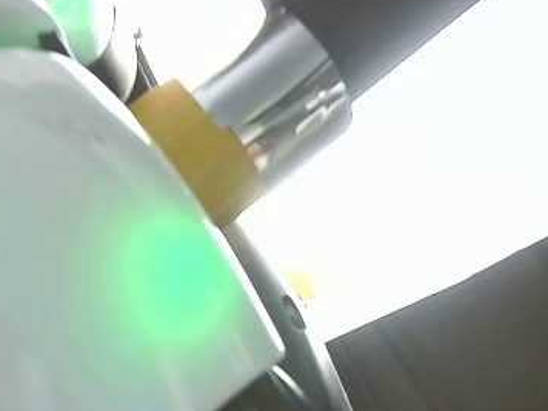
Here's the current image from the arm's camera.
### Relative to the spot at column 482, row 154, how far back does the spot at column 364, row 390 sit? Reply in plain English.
The depth gap between the spot at column 482, row 154 and the farther spot at column 364, row 390 is 1.562 m.

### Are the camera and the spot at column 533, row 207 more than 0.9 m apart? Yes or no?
no

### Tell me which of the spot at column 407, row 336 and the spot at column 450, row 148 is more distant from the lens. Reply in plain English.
Seen from the camera, of the spot at column 407, row 336 and the spot at column 450, row 148 the further one is the spot at column 407, row 336.

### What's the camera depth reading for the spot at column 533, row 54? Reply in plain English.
The z-distance from the camera to the spot at column 533, row 54 is 0.519 m.

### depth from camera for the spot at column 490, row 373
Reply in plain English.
In camera coordinates, the spot at column 490, row 373 has a depth of 1.973 m.

